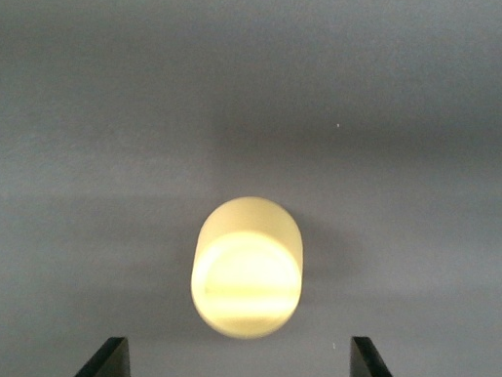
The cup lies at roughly 18.6 centimeters from the camera.
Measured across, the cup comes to 5.6 centimeters.
